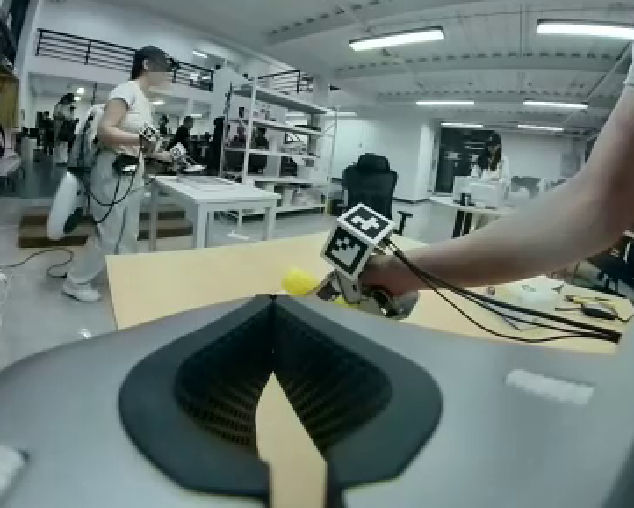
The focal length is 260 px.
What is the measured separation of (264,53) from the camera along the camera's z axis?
315.3cm

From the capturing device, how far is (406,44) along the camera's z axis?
300.4 cm

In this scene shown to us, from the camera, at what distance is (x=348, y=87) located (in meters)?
4.429

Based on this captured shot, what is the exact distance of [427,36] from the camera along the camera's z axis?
212.3 cm

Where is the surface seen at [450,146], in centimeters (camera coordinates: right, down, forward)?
(284.6, -203.4, 500.0)

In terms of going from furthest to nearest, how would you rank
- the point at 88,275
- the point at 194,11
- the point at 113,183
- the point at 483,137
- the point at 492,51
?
the point at 483,137, the point at 492,51, the point at 194,11, the point at 88,275, the point at 113,183

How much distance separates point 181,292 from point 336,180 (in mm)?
5408

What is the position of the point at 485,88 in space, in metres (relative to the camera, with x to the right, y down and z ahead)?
(3.459, -2.897, 4.149)

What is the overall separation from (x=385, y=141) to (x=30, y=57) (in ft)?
27.228

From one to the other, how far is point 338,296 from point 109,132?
129.9 cm

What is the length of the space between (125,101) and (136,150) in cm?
27.5

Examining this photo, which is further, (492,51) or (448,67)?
(448,67)

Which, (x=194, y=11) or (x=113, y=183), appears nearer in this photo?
(x=113, y=183)

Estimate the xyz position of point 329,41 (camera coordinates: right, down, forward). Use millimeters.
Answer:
(306, -3045, 3048)

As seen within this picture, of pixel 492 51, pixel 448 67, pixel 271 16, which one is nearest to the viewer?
pixel 271 16

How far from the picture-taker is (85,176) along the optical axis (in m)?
1.076

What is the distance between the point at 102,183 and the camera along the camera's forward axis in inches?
42.65

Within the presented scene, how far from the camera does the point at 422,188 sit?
5.335 m

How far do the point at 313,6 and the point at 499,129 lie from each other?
15.555 ft

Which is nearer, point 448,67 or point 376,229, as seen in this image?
point 376,229

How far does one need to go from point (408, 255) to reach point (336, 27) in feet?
10.945

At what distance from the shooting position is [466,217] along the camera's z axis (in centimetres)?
277.1

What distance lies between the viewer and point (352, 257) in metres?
0.363
